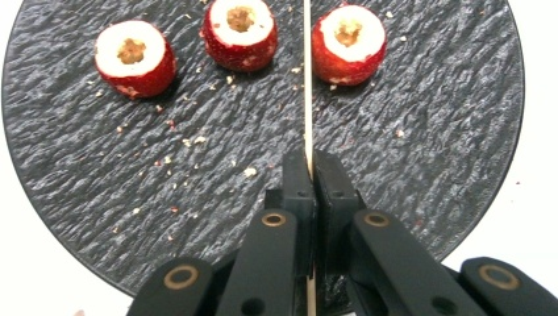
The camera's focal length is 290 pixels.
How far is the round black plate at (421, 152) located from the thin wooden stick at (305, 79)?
56 millimeters
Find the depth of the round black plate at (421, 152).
112 millimeters
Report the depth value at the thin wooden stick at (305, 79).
124 millimeters
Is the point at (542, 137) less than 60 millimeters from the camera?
nope
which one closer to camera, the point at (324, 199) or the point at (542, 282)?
the point at (324, 199)
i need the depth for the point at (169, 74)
116 millimeters
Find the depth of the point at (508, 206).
122 millimeters
